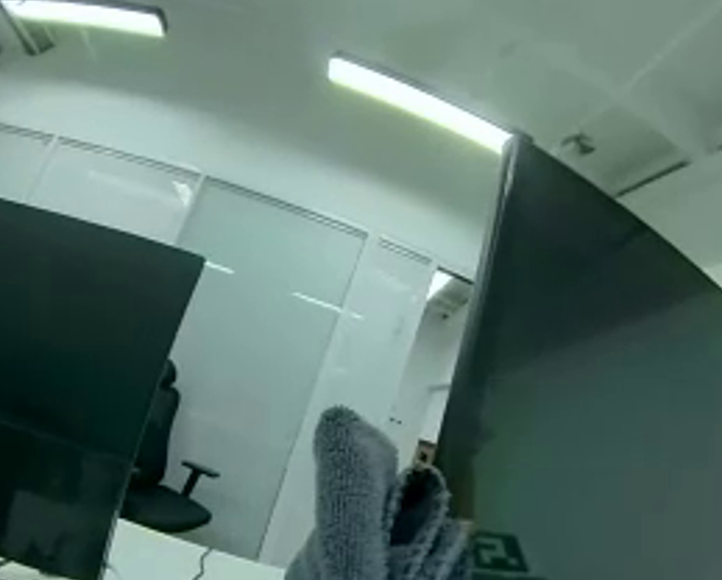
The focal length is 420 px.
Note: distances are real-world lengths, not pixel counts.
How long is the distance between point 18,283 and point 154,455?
200.0cm

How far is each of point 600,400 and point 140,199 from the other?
3.056m

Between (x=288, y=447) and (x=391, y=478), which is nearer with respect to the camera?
(x=391, y=478)

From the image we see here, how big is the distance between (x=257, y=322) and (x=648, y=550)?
2.578 m

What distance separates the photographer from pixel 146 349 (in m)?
0.401

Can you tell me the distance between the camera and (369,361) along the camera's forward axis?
103.64 inches

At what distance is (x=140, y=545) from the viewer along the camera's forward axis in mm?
638

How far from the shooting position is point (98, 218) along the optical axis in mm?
2608

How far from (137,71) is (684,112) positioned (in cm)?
371.5

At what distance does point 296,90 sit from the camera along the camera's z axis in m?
3.091

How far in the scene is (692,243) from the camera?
2387 mm

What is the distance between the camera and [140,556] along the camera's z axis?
0.585m

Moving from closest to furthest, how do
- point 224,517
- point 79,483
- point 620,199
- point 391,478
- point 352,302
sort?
point 391,478 → point 79,483 → point 224,517 → point 352,302 → point 620,199

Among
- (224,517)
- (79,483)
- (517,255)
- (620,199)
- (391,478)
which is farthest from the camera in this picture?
(620,199)

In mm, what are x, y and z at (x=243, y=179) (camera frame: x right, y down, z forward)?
(-765, -749, 2833)

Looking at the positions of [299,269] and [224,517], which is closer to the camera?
[224,517]

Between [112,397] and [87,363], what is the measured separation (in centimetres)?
4.4

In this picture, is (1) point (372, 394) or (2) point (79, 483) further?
(1) point (372, 394)

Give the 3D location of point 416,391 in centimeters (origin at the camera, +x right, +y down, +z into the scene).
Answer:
(81.4, 144.6, 592.2)

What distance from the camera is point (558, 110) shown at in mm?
2872

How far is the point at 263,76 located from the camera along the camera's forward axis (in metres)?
3.073

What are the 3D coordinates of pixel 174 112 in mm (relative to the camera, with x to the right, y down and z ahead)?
(-1284, -1295, 2891)

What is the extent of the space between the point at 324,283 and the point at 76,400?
2367 millimetres
